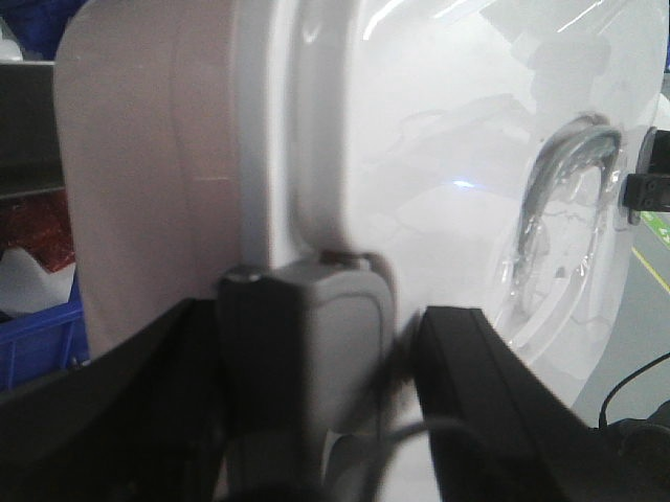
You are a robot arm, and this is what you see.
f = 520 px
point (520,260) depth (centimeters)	17.3
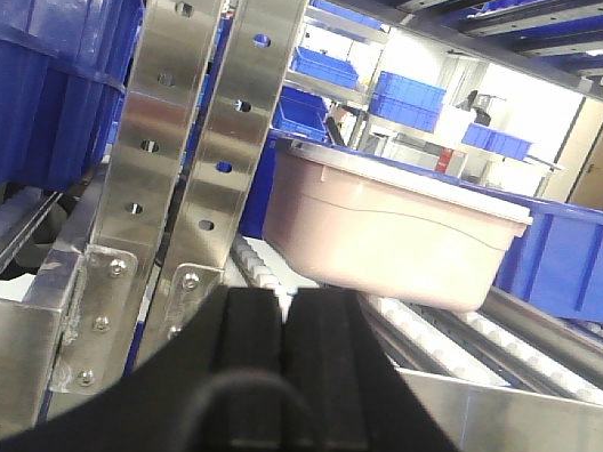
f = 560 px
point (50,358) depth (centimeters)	31.0
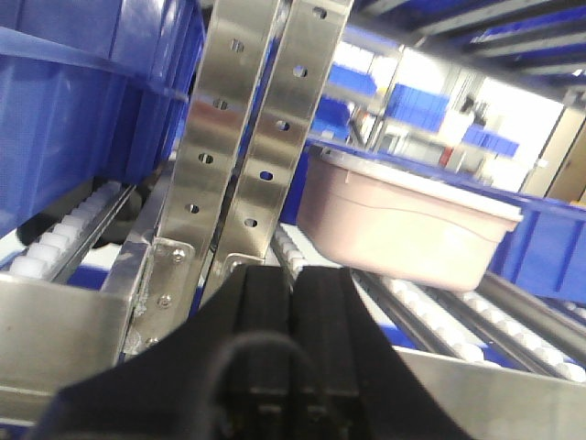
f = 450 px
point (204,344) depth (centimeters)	7.8
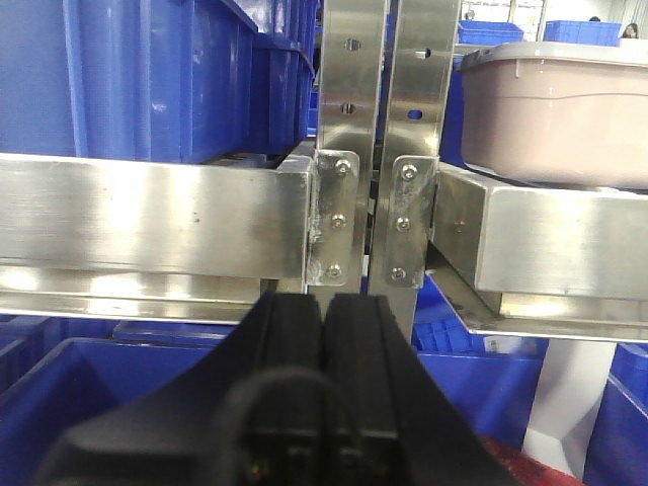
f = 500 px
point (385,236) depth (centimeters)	42.9
